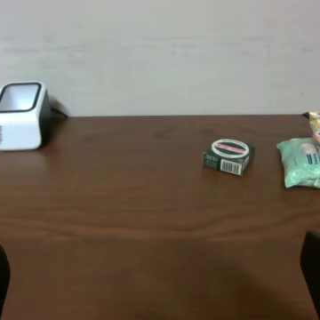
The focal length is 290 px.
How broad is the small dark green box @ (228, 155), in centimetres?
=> 6.4 centimetres
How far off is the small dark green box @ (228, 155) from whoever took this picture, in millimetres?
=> 428 millimetres
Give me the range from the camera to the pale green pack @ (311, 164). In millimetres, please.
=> 387 millimetres
